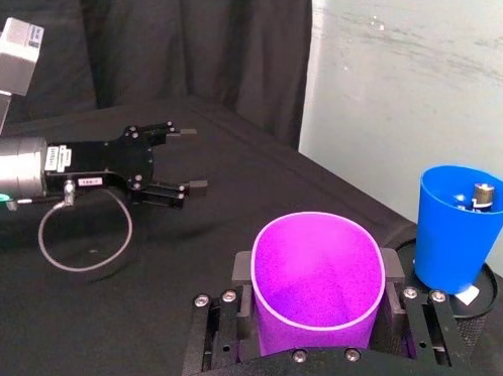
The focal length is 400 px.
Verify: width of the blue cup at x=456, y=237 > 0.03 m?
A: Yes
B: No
A

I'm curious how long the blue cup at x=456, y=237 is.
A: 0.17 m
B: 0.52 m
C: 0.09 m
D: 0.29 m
C

